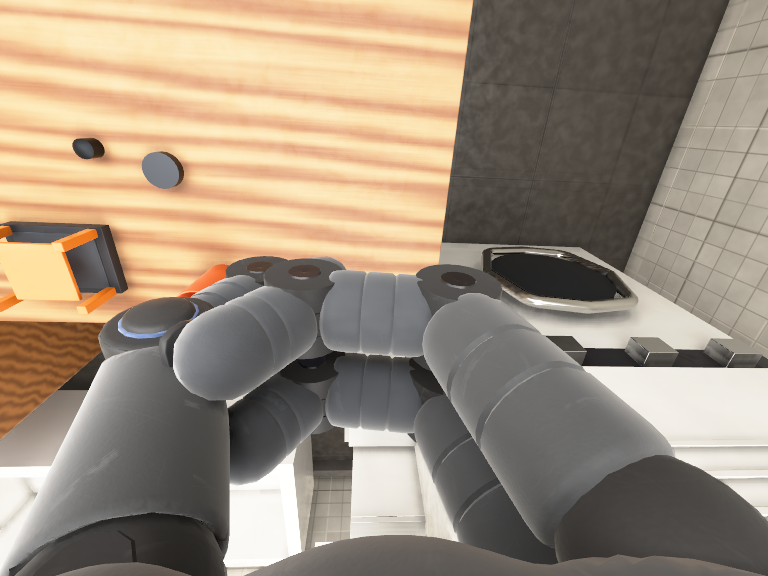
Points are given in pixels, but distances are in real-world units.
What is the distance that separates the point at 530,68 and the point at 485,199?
1.564 feet

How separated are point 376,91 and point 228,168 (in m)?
0.288

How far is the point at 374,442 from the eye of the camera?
1469 mm

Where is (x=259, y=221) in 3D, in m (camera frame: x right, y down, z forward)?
(-0.236, -0.126, 0.648)

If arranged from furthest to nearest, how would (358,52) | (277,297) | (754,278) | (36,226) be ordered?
(754,278) → (36,226) → (358,52) → (277,297)

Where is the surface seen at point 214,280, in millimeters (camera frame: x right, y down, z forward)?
(-303, -13, 612)

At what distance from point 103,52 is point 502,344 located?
74.1 cm

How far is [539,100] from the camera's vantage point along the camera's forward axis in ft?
4.198

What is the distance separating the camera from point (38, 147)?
1.887ft

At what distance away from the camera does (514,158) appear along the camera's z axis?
136.6cm

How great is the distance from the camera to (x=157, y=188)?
613 millimetres

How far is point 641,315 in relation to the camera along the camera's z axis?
99.0cm

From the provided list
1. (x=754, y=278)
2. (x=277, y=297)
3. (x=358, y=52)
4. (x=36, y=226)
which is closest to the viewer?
(x=277, y=297)

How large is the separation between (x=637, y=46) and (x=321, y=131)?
4.369ft

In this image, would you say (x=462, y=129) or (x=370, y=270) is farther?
(x=462, y=129)

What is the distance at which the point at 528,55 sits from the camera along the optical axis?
121.5 cm

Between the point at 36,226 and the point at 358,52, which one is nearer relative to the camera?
the point at 358,52

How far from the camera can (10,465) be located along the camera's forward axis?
126.6 cm

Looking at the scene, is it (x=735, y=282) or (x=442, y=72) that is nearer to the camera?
(x=442, y=72)

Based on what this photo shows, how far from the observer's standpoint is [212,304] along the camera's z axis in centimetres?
10.1

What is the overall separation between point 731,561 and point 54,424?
2.069m

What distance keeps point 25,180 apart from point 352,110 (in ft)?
1.914

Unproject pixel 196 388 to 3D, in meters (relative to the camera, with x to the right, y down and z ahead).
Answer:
(-0.038, 0.020, 0.069)
